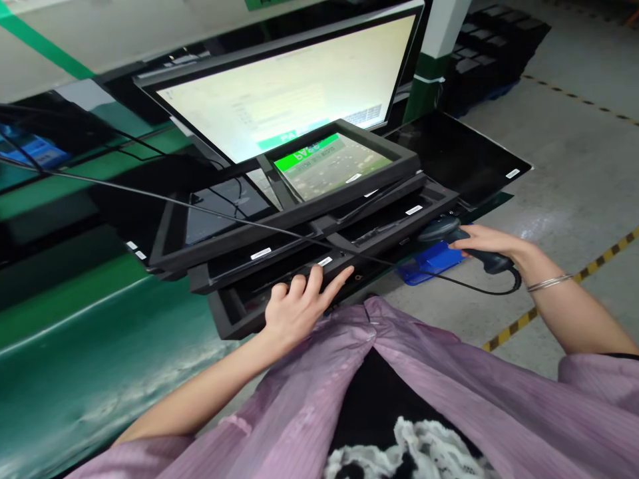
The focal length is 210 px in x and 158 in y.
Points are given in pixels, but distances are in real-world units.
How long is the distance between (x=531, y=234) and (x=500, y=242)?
1478mm

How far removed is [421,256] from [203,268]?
706mm

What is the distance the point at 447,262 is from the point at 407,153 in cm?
74.7

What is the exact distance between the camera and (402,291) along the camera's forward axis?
3.801 ft

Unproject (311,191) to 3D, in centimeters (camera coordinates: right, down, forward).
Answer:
(-0.9, -10.6, 35.9)

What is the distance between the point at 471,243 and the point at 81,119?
4.399 feet

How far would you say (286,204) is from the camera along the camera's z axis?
33.7 centimetres

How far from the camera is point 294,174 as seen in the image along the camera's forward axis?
0.539 meters

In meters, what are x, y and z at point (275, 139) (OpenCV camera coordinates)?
(-0.088, -0.285, 0.482)

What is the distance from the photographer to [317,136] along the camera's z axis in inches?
19.94

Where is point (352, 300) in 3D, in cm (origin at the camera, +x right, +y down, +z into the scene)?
(19.3, 45.6, 118.1)

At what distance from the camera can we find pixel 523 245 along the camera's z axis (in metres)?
0.259

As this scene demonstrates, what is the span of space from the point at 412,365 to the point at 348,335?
166mm

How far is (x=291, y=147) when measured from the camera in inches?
20.12

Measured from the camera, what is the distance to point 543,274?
243 mm

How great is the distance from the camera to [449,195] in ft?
1.037

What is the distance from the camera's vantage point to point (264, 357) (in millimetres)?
265

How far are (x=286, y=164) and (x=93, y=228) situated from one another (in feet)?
1.833
